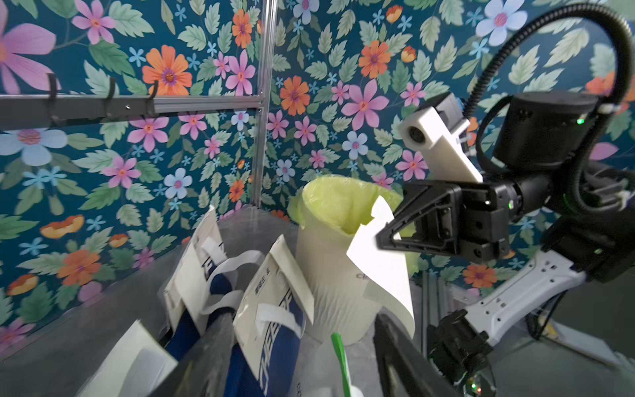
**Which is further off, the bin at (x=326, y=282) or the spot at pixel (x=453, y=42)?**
spot at pixel (x=453, y=42)

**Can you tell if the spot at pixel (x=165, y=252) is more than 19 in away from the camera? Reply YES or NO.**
YES

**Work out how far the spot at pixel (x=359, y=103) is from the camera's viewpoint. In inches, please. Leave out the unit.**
27.8

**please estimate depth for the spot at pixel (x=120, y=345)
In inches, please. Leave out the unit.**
8.3

